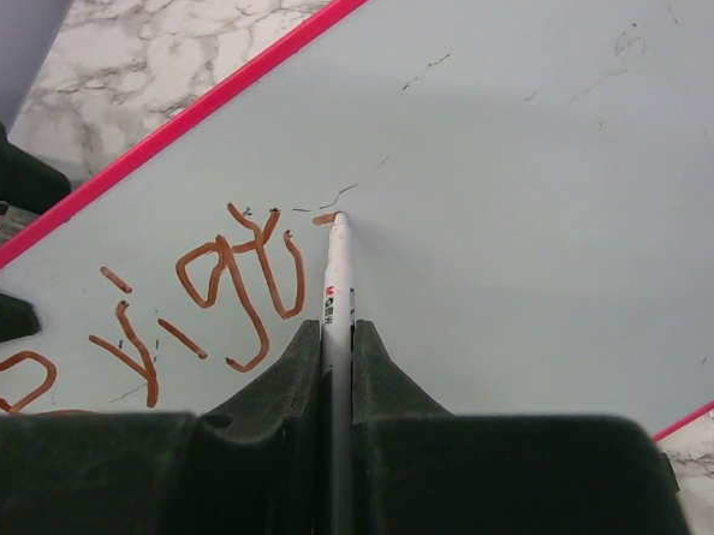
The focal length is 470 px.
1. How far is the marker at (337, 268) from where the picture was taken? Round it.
About 16 cm
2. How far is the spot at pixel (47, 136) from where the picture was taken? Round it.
About 55 cm
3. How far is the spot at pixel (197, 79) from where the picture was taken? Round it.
About 50 cm
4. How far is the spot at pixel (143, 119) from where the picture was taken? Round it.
About 51 cm
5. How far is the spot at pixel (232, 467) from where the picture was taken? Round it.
About 3 cm
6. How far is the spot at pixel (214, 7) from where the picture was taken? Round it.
About 52 cm
